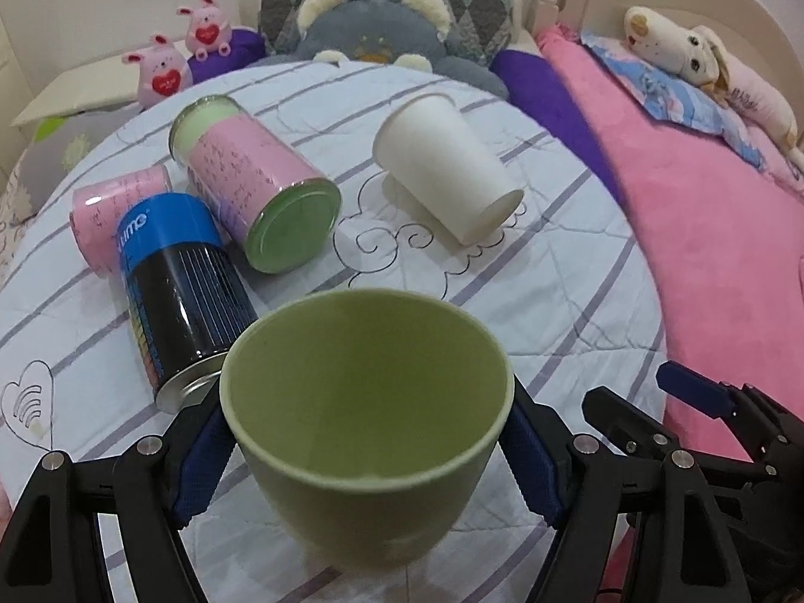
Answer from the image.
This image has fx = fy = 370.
> Tell me if the green lid at (288, 233) would slide into a 0.05m opening without touching the sides. Write 1 for yes and 0 for no.
0
> i need the depth for the pink cup at (102, 203)
Report lengths in meters. Tell me briefly.
Estimated at 0.179m.
> Ranking the pale green cup at (364, 403) and the striped quilt at (560, 285) by distance from the camera, which comes out farther? Tell me briefly.
The striped quilt, I'd say.
> What's the depth to the green lid at (288, 233) in meters? Tell me briefly.
About 0.199m from the camera.
